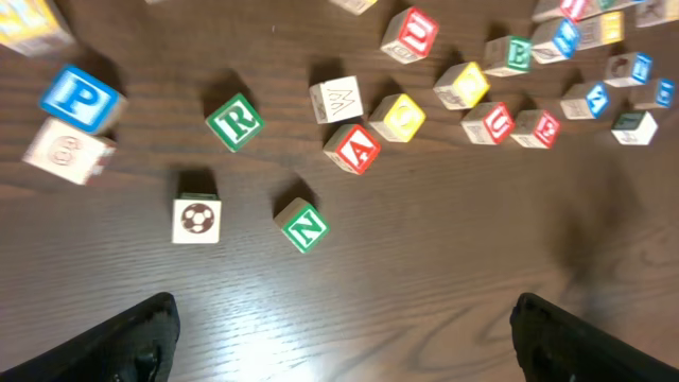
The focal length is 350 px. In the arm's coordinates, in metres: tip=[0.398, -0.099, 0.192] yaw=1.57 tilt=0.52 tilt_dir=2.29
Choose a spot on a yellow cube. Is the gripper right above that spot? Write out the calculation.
Yellow cube: pixel (397, 118)
Going straight down, the gripper lands at: (242, 205)
Offset right in the image ≈ 0.120 m
Offset up in the image ≈ 0.072 m
Image right, in the arm's axes = (cos(yaw), sin(yaw)) = (cos(1.57), sin(1.57)) = (0.001, 1.000)
Image up, in the arm's axes = (-sin(yaw), cos(yaw)) = (-1.000, 0.001)
Move = offset right * image right + offset up * image up = 0.120 * (0.001, 1.000) + 0.072 * (-1.000, 0.001) = (-0.072, 0.120) m
Target = tip + move = (0.398, -0.099) + (-0.072, 0.120) = (0.326, 0.021) m
Distance to move = sqrt((-0.072)^2 + 0.120^2) = 0.140 m
Lined up (within 0.02 m)? 0.140 >= 0.02, so no
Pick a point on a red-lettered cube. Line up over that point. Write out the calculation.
Red-lettered cube: pixel (352, 148)
Going straight down, the gripper lands at: (242, 205)
Offset right in the image ≈ 0.081 m
Offset up in the image ≈ 0.047 m
Image right, in the arm's axes = (cos(yaw), sin(yaw)) = (cos(1.57), sin(1.57)) = (0.001, 1.000)
Image up, in the arm's axes = (-sin(yaw), cos(yaw)) = (-1.000, 0.001)
Move = offset right * image right + offset up * image up = 0.081 * (0.001, 1.000) + 0.047 * (-1.000, 0.001) = (-0.047, 0.081) m
Target = tip + move = (0.398, -0.099) + (-0.047, 0.081) = (0.351, -0.018) m
Distance to move = sqrt((-0.047)^2 + 0.081^2) = 0.094 m
Lined up to begin with (within 0.02 m)? 0.094 >= 0.02, so no
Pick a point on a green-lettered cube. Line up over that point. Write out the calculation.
Green-lettered cube: pixel (234, 122)
Going straight down, the gripper lands at: (242, 205)
Offset right in the image ≈ -0.007 m
Offset up in the image ≈ 0.063 m
Image right, in the arm's axes = (cos(yaw), sin(yaw)) = (cos(1.57), sin(1.57)) = (0.001, 1.000)
Image up, in the arm's axes = (-sin(yaw), cos(yaw)) = (-1.000, 0.001)
Move = offset right * image right + offset up * image up = -0.007 * (0.001, 1.000) + 0.063 * (-1.000, 0.001) = (-0.063, -0.007) m
Target = tip + move = (0.398, -0.099) + (-0.063, -0.007) = (0.335, -0.106) m
Distance to move = sqrt((-0.063)^2 + (-0.007)^2) = 0.063 m
Lined up to begin with (within 0.02 m)? 0.063 >= 0.02, so no
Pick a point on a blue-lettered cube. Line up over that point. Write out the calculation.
Blue-lettered cube: pixel (81, 100)
Going straight down, the gripper lands at: (242, 205)
Offset right in the image ≈ -0.094 m
Offset up in the image ≈ 0.073 m
Image right, in the arm's axes = (cos(yaw), sin(yaw)) = (cos(1.57), sin(1.57)) = (0.001, 1.000)
Image up, in the arm's axes = (-sin(yaw), cos(yaw)) = (-1.000, 0.001)
Move = offset right * image right + offset up * image up = -0.094 * (0.001, 1.000) + 0.073 * (-1.000, 0.001) = (-0.073, -0.094) m
Target = tip + move = (0.398, -0.099) + (-0.073, -0.094) = (0.325, -0.193) m
Distance to move = sqrt((-0.073)^2 + (-0.094)^2) = 0.119 m
Lined up to begin with (within 0.02 m)? 0.119 >= 0.02, so no
